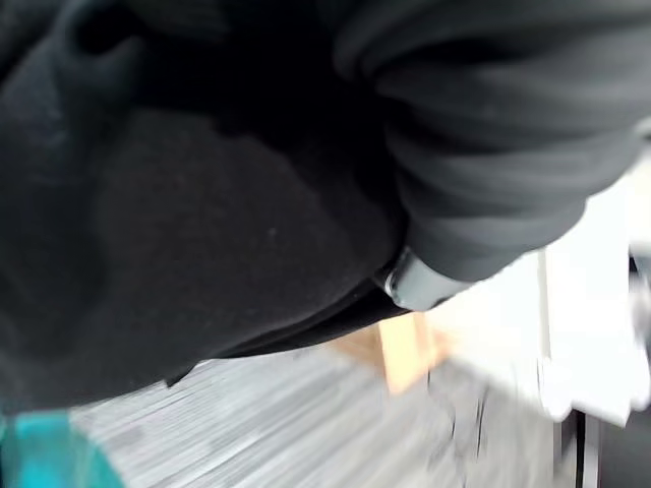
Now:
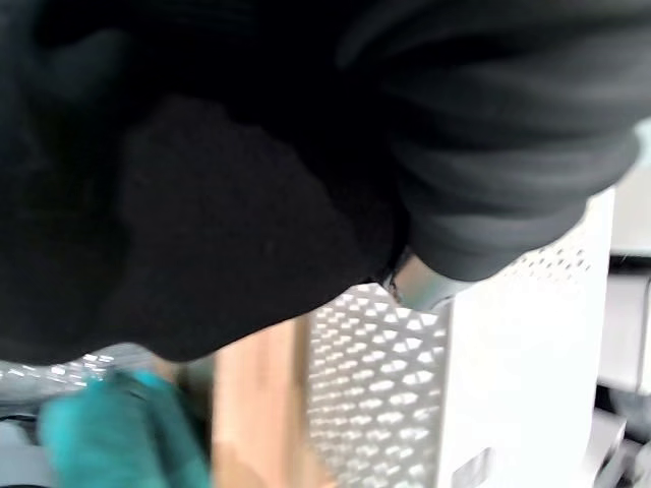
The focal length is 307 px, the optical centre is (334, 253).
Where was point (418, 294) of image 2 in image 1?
on the gripper
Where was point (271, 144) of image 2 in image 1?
moved
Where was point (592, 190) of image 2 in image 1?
on the gripper
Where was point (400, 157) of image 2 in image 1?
on the gripper
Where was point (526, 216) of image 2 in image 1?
on the gripper
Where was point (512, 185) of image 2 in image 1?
on the gripper
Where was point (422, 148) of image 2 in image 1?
on the gripper
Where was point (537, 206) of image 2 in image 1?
on the gripper
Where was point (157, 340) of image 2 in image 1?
on the gripper
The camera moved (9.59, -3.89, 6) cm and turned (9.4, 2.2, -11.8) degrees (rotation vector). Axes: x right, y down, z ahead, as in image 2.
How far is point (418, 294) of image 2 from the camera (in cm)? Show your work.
In image 1: it moves with the camera, so can't triangulate
Depth ≈ 9.2 cm
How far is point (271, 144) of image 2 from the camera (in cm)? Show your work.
In image 1: it moved, so can't triangulate
Depth ≈ 7.2 cm
